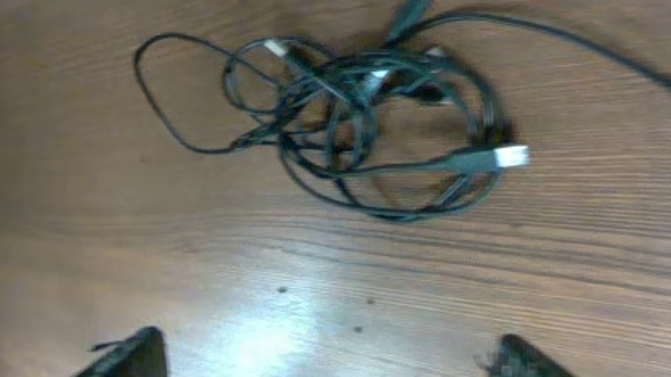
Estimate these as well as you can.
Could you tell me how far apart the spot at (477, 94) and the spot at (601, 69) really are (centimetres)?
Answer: 6.4 cm.
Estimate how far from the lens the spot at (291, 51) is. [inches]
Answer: 13.7 in.
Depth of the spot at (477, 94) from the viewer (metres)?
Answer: 0.286 m.
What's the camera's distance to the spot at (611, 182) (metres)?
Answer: 0.255 m.
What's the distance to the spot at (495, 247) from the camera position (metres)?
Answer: 0.298 m.
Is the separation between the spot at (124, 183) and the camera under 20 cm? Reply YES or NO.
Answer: NO.
